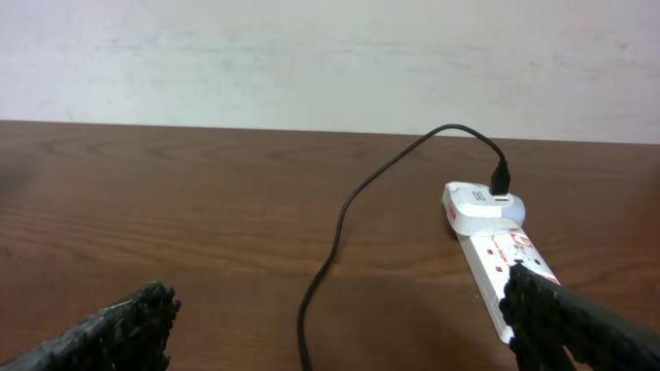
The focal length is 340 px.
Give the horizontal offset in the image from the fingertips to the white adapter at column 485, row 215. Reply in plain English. The side-to-side move that centers the gripper on the white adapter at column 485, row 215 is 15.1 centimeters right.
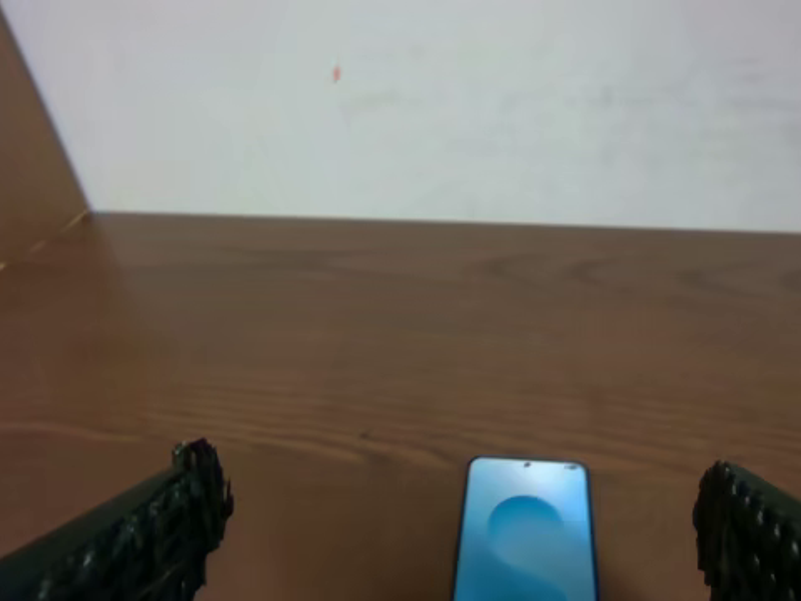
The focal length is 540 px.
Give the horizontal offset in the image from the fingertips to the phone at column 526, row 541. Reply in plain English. The side-to-side move that centers the gripper on the phone at column 526, row 541 is 3.7 centimeters right.
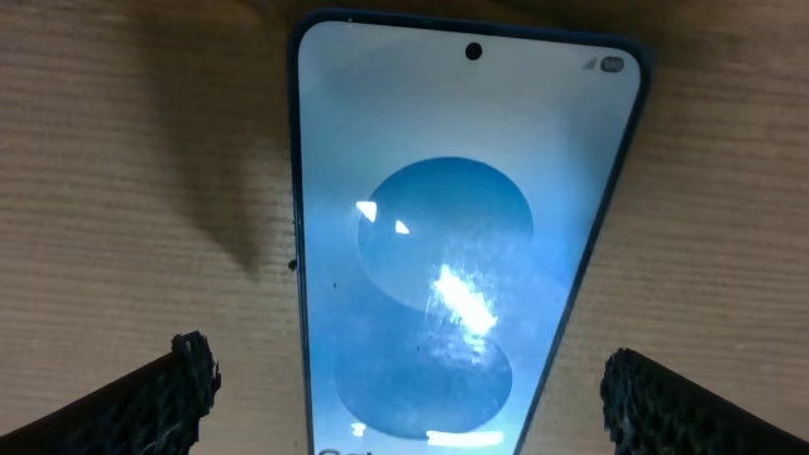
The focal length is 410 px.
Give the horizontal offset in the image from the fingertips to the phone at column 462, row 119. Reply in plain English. The side-to-side move that centers the gripper on the phone at column 462, row 119 is 1.3 centimeters right.
